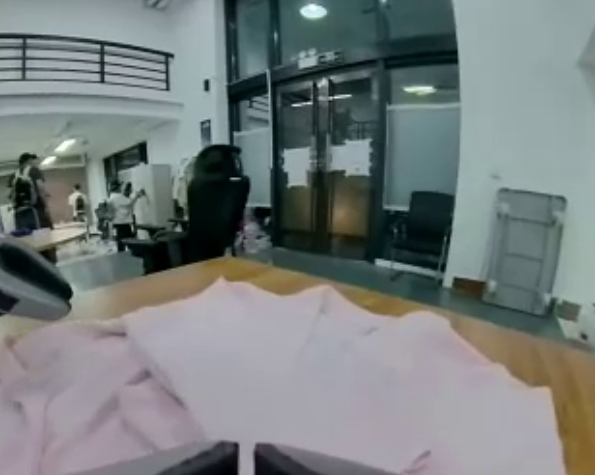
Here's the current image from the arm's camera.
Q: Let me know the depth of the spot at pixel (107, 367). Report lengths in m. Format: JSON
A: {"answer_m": 0.235}
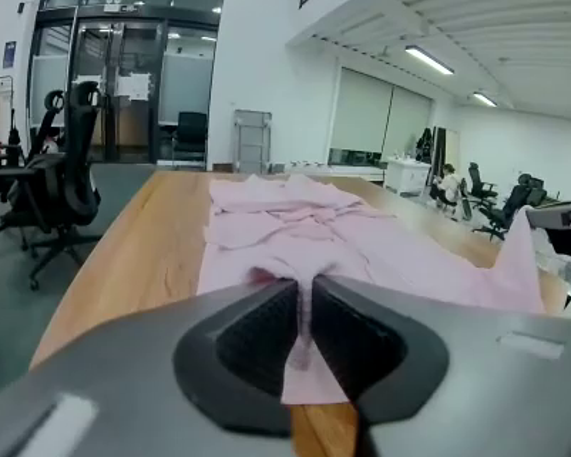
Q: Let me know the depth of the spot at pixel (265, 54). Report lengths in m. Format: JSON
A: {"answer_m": 2.844}
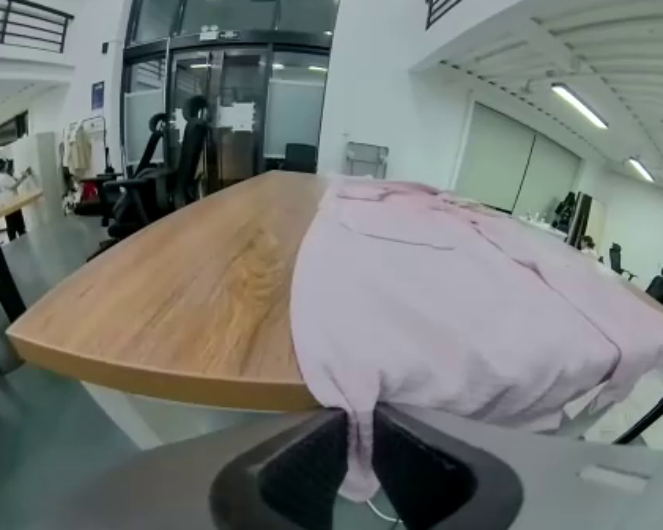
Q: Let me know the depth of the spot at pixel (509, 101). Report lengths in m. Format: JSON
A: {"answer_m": 3.174}
